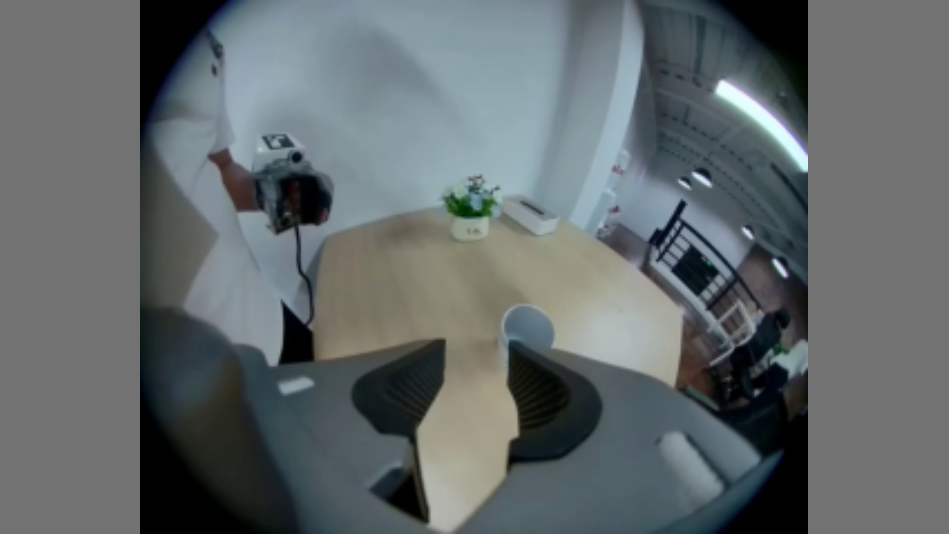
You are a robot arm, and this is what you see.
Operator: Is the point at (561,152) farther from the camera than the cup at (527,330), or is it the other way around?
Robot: The point at (561,152).
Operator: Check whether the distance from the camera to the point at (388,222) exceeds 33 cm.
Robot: Yep.
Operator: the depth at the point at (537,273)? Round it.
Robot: 42 cm.
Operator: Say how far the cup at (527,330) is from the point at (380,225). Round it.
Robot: 59 cm.
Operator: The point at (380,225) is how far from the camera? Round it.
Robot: 53 cm.
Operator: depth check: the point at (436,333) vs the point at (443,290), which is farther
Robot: The point at (443,290).
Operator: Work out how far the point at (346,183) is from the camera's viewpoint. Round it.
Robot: 42 cm.
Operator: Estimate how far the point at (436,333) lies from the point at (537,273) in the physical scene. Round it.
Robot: 30 cm.
